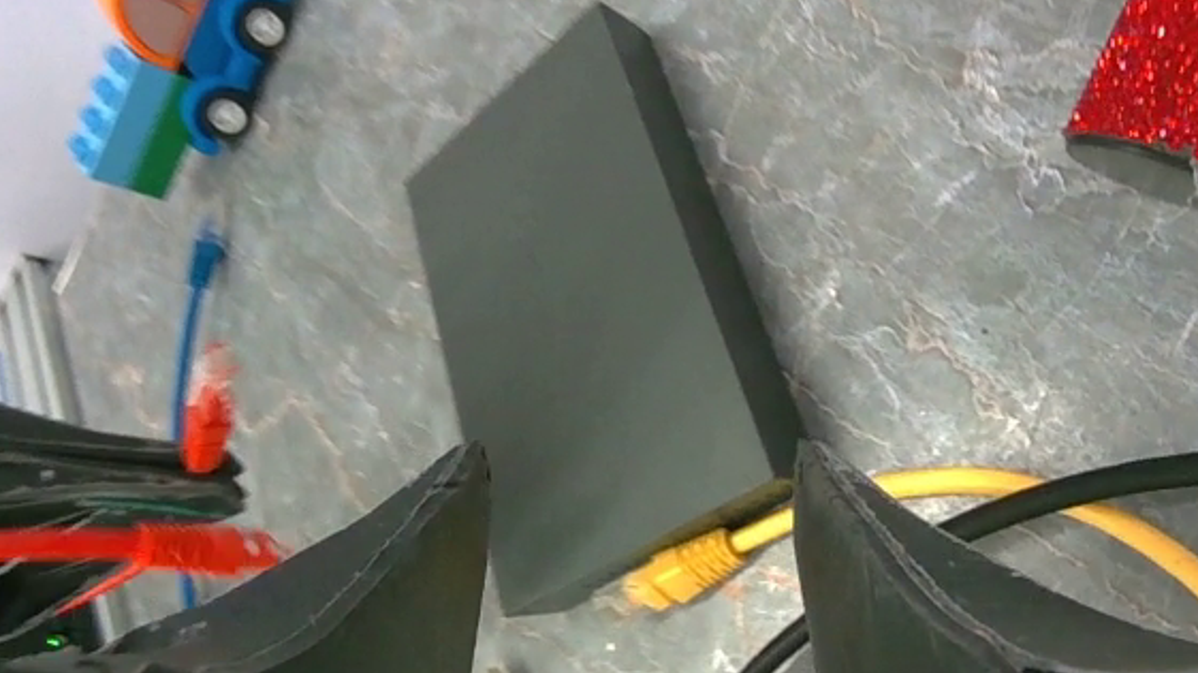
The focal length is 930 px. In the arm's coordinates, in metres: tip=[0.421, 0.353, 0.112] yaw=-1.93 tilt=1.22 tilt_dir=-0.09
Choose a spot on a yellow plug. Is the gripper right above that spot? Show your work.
Yellow plug: at (688, 567)
Going straight down, the gripper lands at: (885, 503)
Gap right in the image ≈ -0.050 m
Gap up in the image ≈ -0.015 m
Image right, in the arm's axes = (cos(yaw), sin(yaw)) = (cos(-1.93), sin(-1.93)) = (-0.352, -0.936)
Image up, in the arm's axes = (-sin(yaw), cos(yaw)) = (0.936, -0.352)
Move = gap right * image right + gap up * image up = -0.050 * (-0.352, -0.936) + (-0.015) * (0.936, -0.352) = (0.004, 0.052) m
Goal = tip + move = (0.421, 0.353) + (0.004, 0.052) = (0.425, 0.405) m
Distance to move = sqrt(0.004^2 + 0.052^2) = 0.052 m
Lined up (within 0.02 m)? 0.052 >= 0.02, so no
